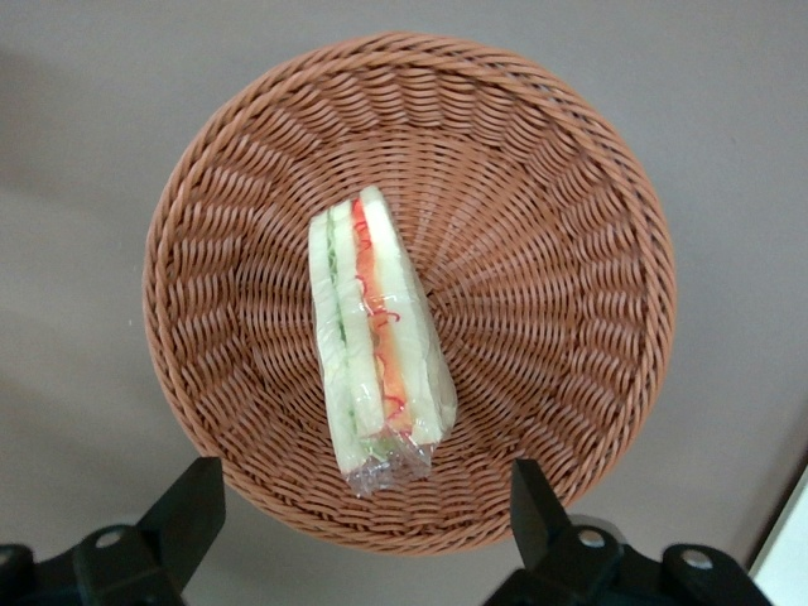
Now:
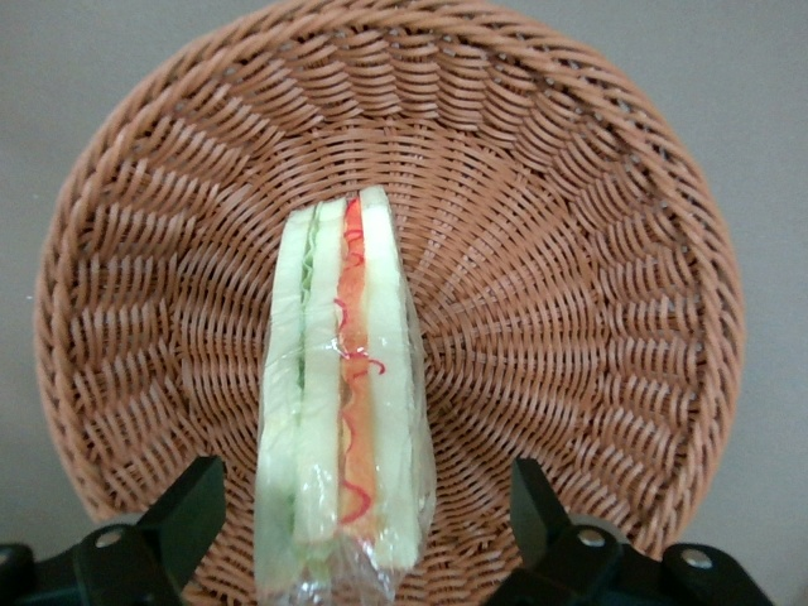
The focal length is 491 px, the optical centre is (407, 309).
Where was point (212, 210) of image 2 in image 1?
[252, 228]
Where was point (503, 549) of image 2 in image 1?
[526, 448]
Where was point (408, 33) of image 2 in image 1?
[370, 69]
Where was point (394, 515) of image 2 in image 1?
[421, 409]
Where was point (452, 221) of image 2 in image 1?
[435, 200]
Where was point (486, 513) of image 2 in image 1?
[509, 423]
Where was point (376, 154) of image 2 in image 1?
[367, 160]
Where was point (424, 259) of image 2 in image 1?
[419, 233]
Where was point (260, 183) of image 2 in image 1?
[284, 200]
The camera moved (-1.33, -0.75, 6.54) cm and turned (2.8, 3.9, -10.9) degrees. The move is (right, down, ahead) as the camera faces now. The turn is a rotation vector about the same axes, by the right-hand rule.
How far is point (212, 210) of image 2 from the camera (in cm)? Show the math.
Same point in image 1: (252, 228)
Lens distortion: small
With the camera's turn undone = (252, 228) rotated by (-2.8, -3.9, 10.9) degrees = (232, 219)
Disparity in x = 232 − 212 = 20 px
Pixels from centre = 232 − 407 = -175 px
Depth = (focal length × move right − pixels from centre × move ahead) / disparity = (491 × (-1.33) − (-175) × 6.54) / 20 = (-653.03 − (-1144.5)) / 20 = 491.47 / 20 = 24.6 cm
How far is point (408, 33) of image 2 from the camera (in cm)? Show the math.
Same point in image 1: (370, 69)
Lens distortion: small
With the camera's turn undone = (370, 69) rotated by (-2.8, -3.9, 10.9) degrees = (381, 91)
Disparity in y = 91 − 33 = 58 px
Pixels from centre = 91 − 309 = -218 px
Depth = (focal length × move down − pixels from centre × move ahead) / disparity = (491 × (-0.75) − (-218) × 6.54) / 58 = (-368.25 − (-1425.72)) / 58 = 1057.47 / 58 = 18.2 cm
